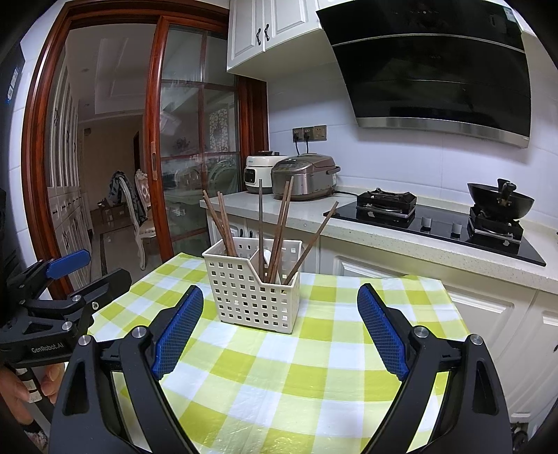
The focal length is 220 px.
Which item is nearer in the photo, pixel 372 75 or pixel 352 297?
pixel 352 297

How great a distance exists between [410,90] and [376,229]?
0.649 metres

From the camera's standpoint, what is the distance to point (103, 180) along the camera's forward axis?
3650 millimetres

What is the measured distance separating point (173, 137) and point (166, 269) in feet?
2.964

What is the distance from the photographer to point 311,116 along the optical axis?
3.932 feet

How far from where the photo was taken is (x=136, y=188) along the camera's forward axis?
2640 millimetres

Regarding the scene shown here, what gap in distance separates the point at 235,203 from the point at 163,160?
0.547 meters

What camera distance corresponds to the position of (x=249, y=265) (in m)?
0.313

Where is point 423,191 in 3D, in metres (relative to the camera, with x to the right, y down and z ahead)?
(0.709, -0.195, 0.883)

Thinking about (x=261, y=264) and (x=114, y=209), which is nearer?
(x=261, y=264)

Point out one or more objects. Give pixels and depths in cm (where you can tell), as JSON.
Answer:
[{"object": "black wok", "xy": [500, 199]}, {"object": "green-checked tablecloth", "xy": [314, 370], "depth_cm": 26.8}, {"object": "cream perforated utensil basket", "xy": [252, 297], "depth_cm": 33.6}]

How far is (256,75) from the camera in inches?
46.72

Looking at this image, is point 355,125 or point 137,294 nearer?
point 137,294

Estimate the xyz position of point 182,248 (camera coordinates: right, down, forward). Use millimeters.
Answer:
(-637, 112, 1307)

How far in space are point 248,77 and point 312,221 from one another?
1.218 metres

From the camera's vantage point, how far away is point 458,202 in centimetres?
76.3

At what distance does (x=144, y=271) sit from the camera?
2.011m

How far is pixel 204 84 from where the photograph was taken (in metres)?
1.131
